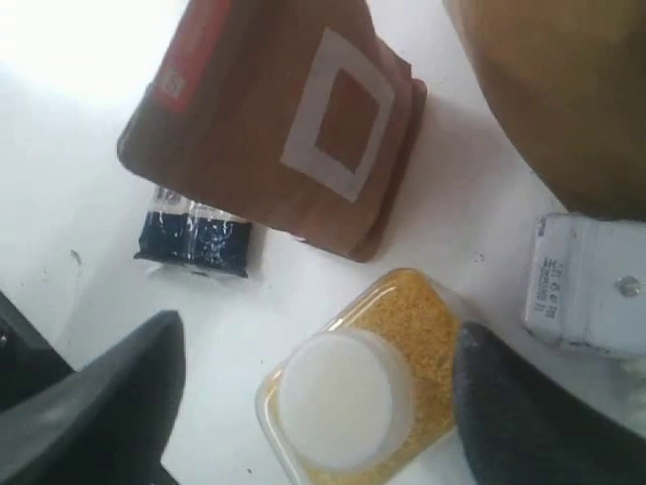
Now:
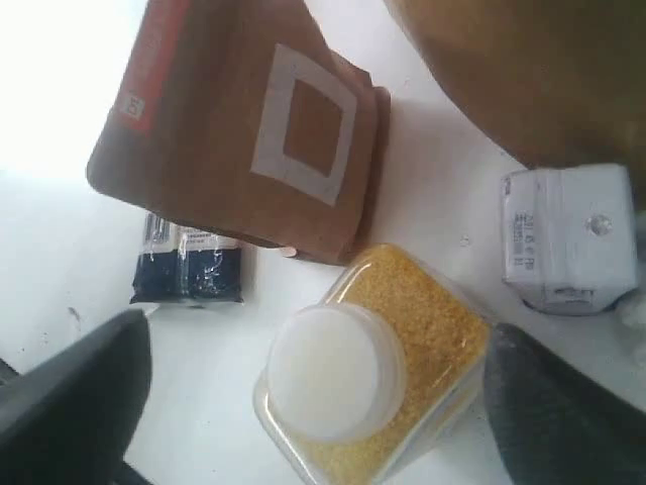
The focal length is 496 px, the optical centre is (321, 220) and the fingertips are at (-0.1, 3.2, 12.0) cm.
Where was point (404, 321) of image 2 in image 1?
[419, 354]
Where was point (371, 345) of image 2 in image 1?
[388, 385]
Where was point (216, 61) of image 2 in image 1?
[262, 41]
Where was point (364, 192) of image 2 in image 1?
[386, 188]
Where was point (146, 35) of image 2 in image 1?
[195, 10]
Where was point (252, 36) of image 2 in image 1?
[302, 17]
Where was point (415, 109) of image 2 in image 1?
[451, 108]
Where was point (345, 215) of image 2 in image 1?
[364, 212]
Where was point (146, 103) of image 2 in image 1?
[187, 82]
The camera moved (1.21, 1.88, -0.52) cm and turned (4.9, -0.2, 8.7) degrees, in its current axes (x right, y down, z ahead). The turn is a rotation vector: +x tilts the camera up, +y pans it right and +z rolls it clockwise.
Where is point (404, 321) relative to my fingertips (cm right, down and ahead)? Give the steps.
Match in image 1: (419, 354)
Lens distortion: small
Corrected for the turn = (419, 354) rotated by (-4.9, 0.2, -8.7) degrees = (446, 383)
Parallax in y = 383 − 321 = 62 px
Pixels from centre = 383 − 220 = 163 px
Depth = (focal length × move down − pixels from centre × move ahead) / parallax = (496 × 1.88 − 163 × (-0.52)) / 62 = (932.48 − (-84.76)) / 62 = 1017.24 / 62 = 16.4 cm
Right of the camera = (x − centre x) × depth / focal length = (404 − 321) × 16.4 / 496 = 2.7 cm
Down from the camera = (y − centre y) × depth / focal length = (321 − 220) × 16.4 / 496 = 3.3 cm
From the fingertips = (right, down, depth) − fingertips = (2.7, 3.3, 16.4) − (-0.1, 3.2, 12.0) = (2.8, 0.1, 4.4) cm
Between the fingers? no
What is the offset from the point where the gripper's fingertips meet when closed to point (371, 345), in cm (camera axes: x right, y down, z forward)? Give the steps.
Match in image 1: (388, 385)
Lens distortion: small
Corrected for the turn = (388, 385) rotated by (-4.9, 0.2, -8.7) degrees = (420, 421)
Parallax in y = 421 − 345 = 76 px
Pixels from centre = 421 − 220 = 201 px
Depth = (focal length × move down − pixels from centre × move ahead) / parallax = (496 × 1.88 − 201 × (-0.52)) / 76 = (932.48 − (-104.52)) / 76 = 1037 / 76 = 13.6 cm
Right of the camera = (x − centre x) × depth / focal length = (371 − 321) × 13.6 / 496 = 1.4 cm
Down from the camera = (y − centre y) × depth / focal length = (345 − 220) × 13.6 / 496 = 3.4 cm
From the fingertips = (right, down, depth) − fingertips = (1.4, 3.4, 13.6) − (-0.1, 3.2, 12.0) = (1.5, 0.2, 1.6) cm
Between the fingers? maybe
